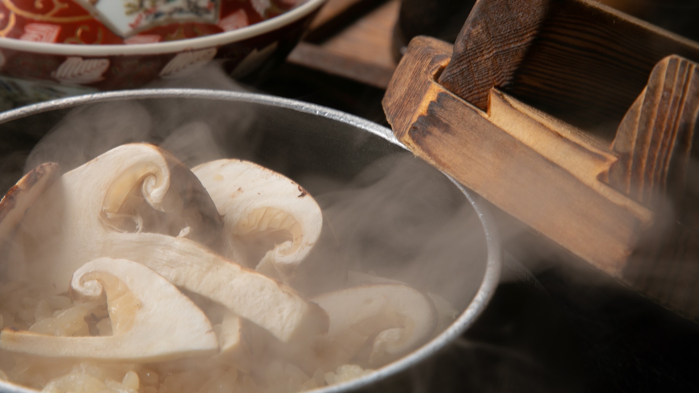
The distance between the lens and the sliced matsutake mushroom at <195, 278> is 19.8 centimeters.
